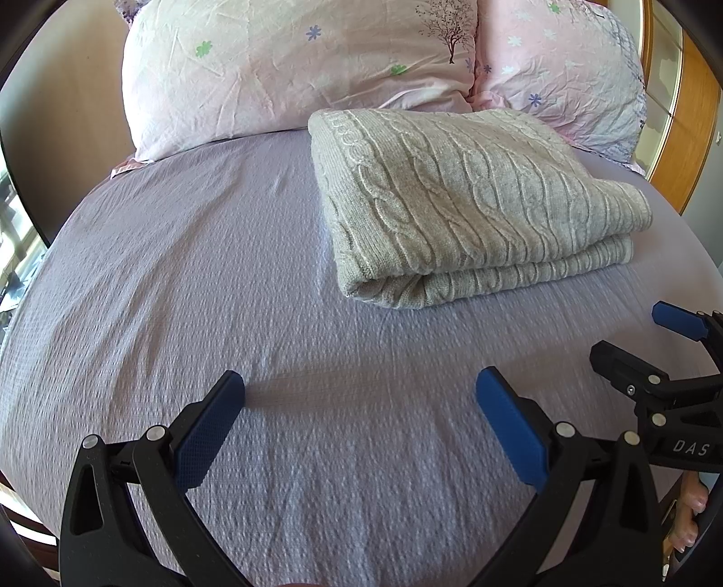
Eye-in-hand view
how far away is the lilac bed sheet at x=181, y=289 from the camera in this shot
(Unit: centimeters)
16.0 centimetres
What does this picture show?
It shows a gripper's view of a bed with a folded cable-knit item and two printed pillows on it.
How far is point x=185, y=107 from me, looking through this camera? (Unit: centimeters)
25.5 centimetres
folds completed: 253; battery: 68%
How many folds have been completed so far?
So far, 253 folds have been completed.
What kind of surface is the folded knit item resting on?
A bed with a greyish-lilac sheet.
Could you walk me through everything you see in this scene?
A folded beige cable-knit item lies on a bed covered with a greyish-lilac sheet, with two patterned pillows behind it. Black gripper fingers with blue pads reach in from the bottom of the view, and another black gripper with blue pads is at the right edge. Part of a person's hand shows at the lower right.
